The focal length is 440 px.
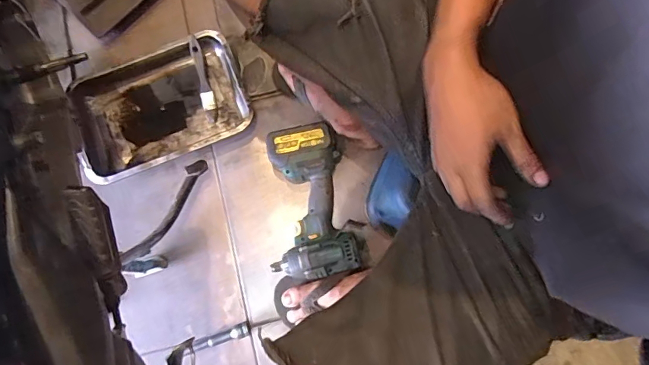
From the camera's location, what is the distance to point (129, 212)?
79.8 centimetres

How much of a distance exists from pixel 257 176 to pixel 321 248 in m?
0.19

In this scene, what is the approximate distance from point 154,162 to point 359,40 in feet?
1.55

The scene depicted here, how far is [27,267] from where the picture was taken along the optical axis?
29.4 centimetres

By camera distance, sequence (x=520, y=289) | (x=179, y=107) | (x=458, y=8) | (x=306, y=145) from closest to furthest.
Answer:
(x=458, y=8) → (x=520, y=289) → (x=306, y=145) → (x=179, y=107)

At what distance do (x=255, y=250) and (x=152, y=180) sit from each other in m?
0.23

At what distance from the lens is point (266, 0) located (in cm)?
44.2

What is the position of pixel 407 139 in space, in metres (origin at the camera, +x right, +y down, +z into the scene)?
(0.096, -0.051, 0.518)

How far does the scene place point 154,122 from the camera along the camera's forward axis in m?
0.83

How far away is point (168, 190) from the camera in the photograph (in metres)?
0.83

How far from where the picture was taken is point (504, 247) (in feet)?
1.53

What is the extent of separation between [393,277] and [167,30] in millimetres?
709

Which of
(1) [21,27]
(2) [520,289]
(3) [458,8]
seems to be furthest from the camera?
(1) [21,27]

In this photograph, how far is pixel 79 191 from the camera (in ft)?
1.15

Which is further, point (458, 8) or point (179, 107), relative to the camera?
point (179, 107)

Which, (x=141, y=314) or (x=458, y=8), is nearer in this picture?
(x=458, y=8)

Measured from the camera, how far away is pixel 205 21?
0.88 metres

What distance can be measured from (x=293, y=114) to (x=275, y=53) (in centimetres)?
33.1

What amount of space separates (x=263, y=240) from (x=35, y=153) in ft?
1.30

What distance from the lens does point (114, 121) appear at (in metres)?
0.82

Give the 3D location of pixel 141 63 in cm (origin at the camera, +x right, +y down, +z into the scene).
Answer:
(-35.9, -23.3, 82.2)

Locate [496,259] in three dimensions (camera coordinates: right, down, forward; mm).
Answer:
(174, 78, 463)
